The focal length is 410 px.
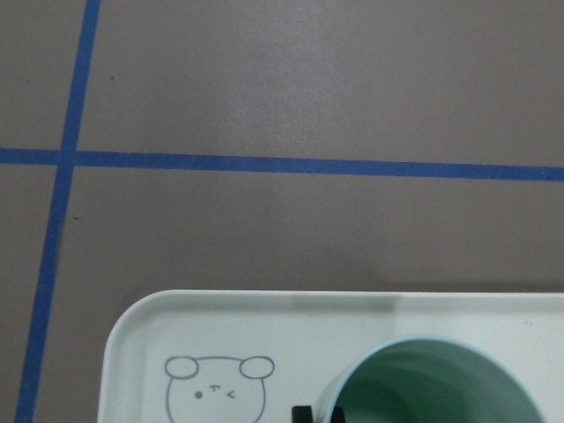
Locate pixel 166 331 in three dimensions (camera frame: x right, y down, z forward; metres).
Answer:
(-0.065, 0.068, 0.228)

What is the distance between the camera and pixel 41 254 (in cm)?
23.8

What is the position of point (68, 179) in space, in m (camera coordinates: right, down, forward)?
(-0.131, -0.019, 0.250)

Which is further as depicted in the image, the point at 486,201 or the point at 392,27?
the point at 392,27

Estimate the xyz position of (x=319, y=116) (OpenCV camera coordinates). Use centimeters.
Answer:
(2.5, -6.2, 27.1)

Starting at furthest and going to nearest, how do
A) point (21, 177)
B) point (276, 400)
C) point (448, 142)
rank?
point (448, 142) → point (21, 177) → point (276, 400)

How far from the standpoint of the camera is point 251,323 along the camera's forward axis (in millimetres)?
233

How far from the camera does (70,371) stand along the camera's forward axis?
0.733ft

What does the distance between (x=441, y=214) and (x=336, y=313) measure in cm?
9.3

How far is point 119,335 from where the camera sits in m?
0.22

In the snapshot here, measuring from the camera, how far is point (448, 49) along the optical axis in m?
0.29

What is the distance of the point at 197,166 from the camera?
0.26 meters

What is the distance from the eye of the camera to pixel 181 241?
24.5 cm

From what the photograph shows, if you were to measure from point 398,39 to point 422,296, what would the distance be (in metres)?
0.18

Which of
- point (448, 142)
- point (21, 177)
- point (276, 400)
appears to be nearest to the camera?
point (276, 400)

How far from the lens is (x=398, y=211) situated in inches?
10.17

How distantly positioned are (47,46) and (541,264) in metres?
0.35

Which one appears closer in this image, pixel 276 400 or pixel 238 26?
pixel 276 400

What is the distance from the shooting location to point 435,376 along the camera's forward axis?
18.9cm

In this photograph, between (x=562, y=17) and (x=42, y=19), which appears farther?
(x=562, y=17)

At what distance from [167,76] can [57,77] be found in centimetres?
7.1

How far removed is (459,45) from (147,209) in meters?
0.24

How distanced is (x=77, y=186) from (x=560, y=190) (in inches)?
12.22
